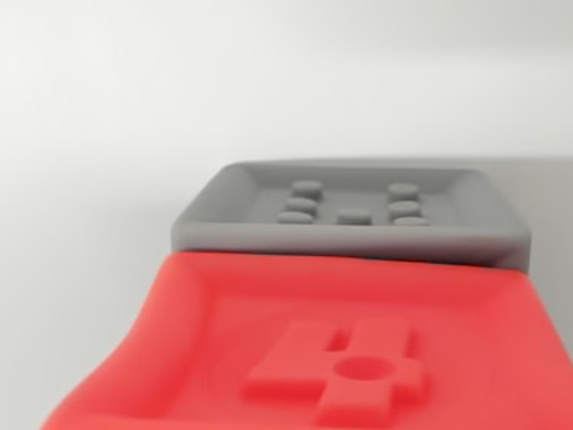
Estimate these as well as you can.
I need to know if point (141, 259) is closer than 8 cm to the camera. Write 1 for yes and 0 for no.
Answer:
0
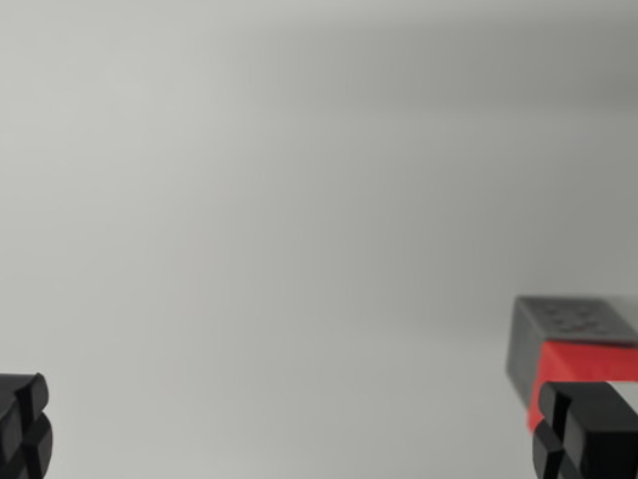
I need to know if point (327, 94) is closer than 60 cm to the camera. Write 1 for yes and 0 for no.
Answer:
1
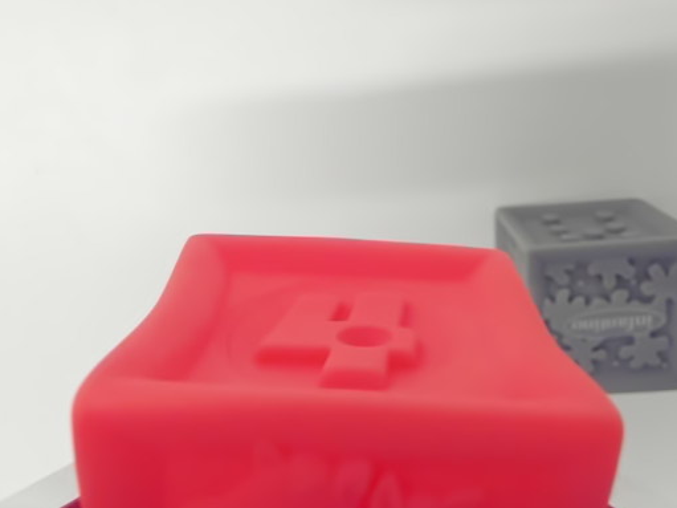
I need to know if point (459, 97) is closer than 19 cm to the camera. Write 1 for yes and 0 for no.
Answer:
0
